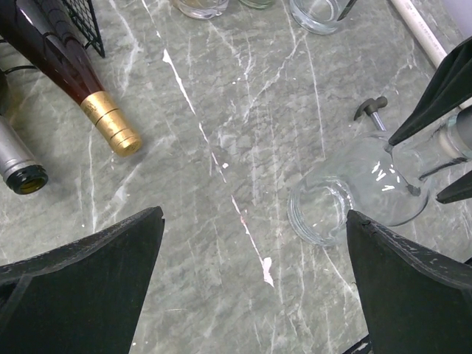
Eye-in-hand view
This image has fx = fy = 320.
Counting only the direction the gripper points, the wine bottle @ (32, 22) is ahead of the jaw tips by 22.5 cm.
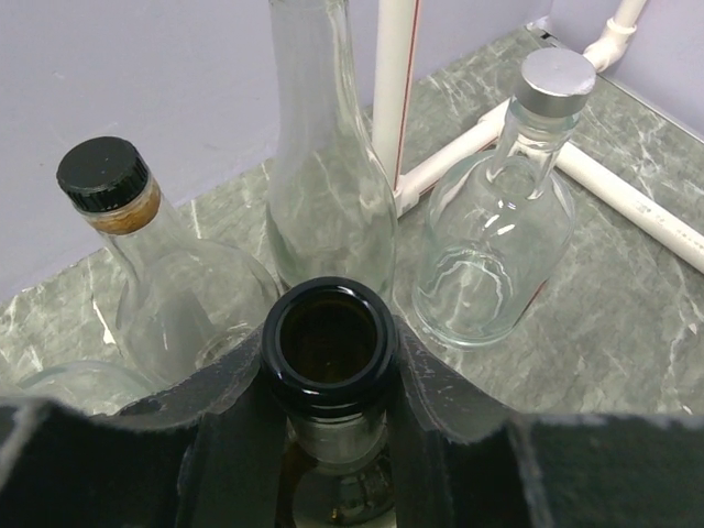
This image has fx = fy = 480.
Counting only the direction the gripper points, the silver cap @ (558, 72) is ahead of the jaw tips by 11.7 cm.
